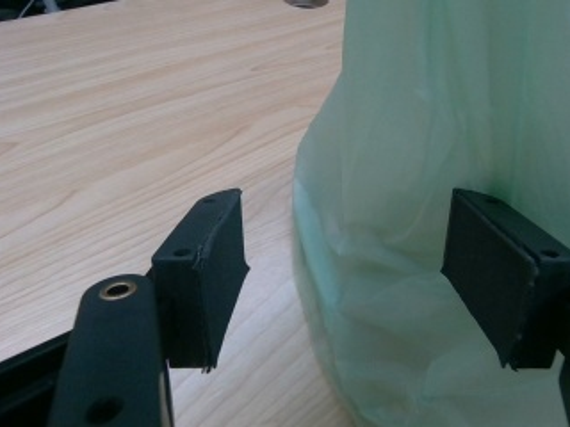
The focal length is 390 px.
Relative to the camera, is the spot at pixel (162, 159) nearer than the spot at pixel (88, 322)? Reply YES or NO.
=> NO.
What distance separates the spot at pixel (91, 395) from the camera?
=> 2.0 inches.
which is deeper the spot at pixel (563, 278) or the spot at pixel (93, 193)
=> The spot at pixel (93, 193).
